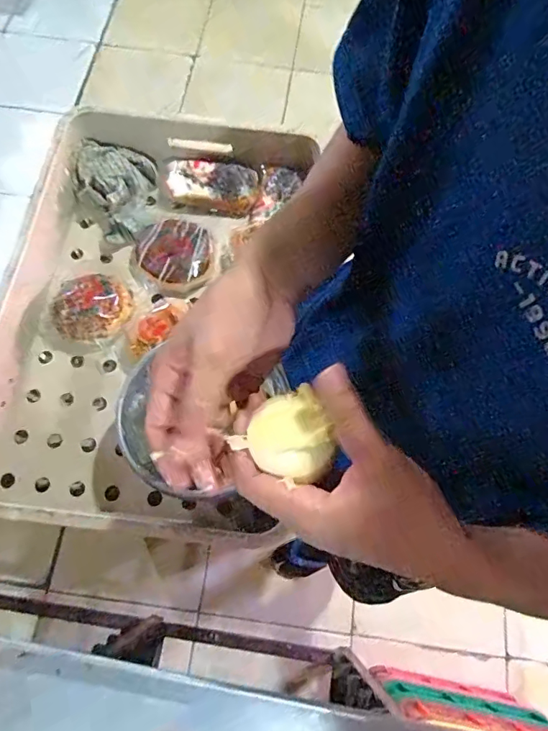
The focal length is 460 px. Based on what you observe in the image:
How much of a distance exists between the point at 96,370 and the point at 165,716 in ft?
1.455

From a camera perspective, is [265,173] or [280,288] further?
[265,173]

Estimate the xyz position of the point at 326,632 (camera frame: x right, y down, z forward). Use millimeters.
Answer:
(136, 684, 1186)

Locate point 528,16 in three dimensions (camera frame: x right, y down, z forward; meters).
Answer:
(0.144, -0.197, 0.261)

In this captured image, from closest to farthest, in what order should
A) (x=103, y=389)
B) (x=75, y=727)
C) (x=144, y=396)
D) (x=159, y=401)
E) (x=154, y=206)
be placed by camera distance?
(x=159, y=401) < (x=75, y=727) < (x=144, y=396) < (x=103, y=389) < (x=154, y=206)

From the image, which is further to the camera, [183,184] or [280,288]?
[183,184]

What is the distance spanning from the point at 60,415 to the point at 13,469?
0.088 meters

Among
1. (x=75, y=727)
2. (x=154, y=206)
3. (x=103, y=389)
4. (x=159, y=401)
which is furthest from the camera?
(x=154, y=206)

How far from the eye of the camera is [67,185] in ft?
2.356

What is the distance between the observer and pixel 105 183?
70.7 cm

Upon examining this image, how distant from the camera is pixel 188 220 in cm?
72.7

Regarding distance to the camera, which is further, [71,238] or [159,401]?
[71,238]

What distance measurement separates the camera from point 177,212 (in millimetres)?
737

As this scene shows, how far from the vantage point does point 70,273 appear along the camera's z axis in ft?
2.356

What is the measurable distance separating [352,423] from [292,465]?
0.138 ft

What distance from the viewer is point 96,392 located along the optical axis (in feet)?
2.158

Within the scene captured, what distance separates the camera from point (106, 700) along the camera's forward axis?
13.81 inches

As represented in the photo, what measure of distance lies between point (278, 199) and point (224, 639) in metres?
1.031

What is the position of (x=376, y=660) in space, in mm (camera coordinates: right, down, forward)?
(260, 747, 1172)

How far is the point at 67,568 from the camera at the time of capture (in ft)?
4.105

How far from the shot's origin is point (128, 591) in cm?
123.6

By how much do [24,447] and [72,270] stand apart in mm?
277
